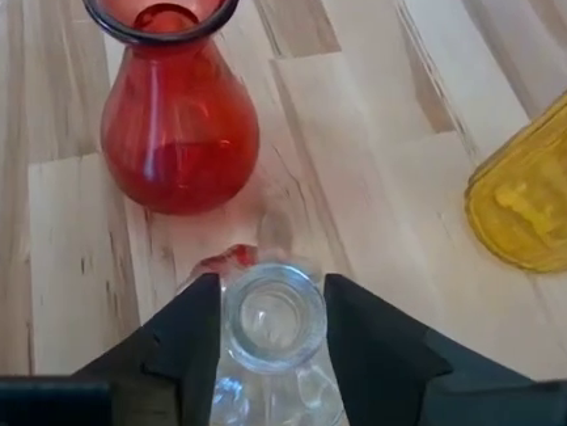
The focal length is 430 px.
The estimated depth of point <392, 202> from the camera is 21.6 cm.
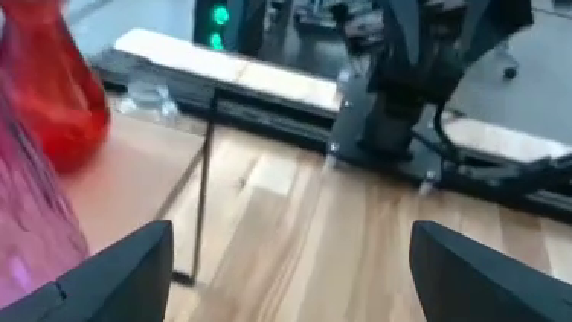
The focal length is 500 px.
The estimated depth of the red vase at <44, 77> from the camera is 23.7 cm.
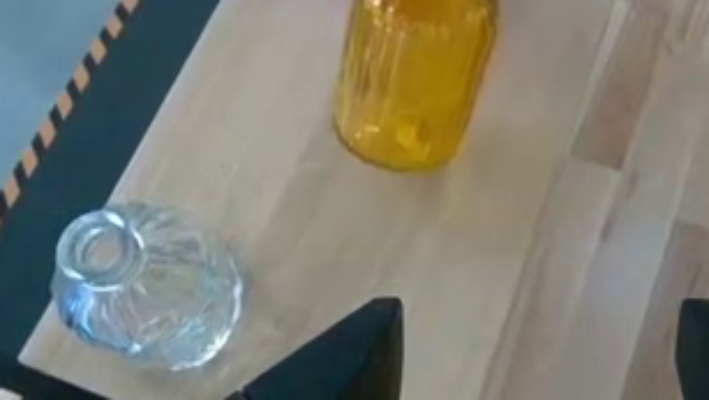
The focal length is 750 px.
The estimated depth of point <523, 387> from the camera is 46.0 cm.
